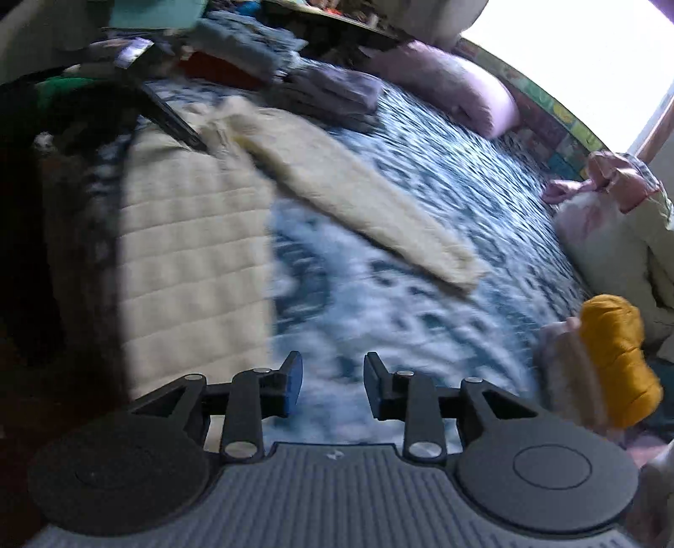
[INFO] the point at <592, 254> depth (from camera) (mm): 649
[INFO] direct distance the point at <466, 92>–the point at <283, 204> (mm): 1130
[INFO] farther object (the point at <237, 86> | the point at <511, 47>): point at <511, 47>
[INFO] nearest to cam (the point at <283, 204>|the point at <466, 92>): point at <283, 204>
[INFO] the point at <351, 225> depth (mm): 399
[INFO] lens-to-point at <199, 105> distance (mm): 430
